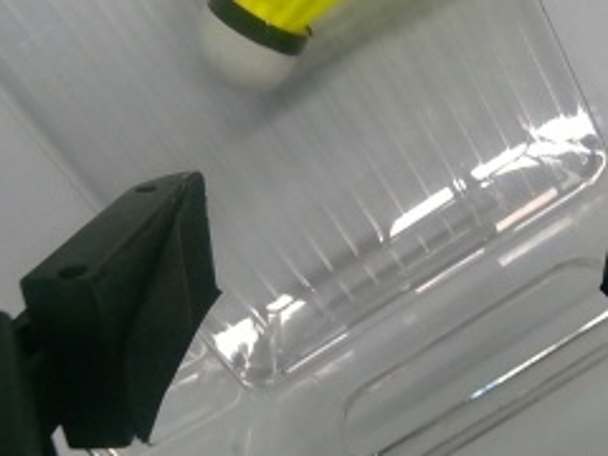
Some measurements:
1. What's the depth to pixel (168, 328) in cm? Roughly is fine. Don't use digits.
ten centimetres
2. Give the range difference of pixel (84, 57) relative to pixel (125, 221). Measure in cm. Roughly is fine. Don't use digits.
eight centimetres
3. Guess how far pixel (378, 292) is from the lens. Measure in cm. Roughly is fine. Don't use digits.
nineteen centimetres
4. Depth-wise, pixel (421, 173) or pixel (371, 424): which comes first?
pixel (421, 173)
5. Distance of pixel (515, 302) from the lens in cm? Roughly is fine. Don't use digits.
nineteen centimetres
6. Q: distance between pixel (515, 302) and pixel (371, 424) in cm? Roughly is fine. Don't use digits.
seven centimetres
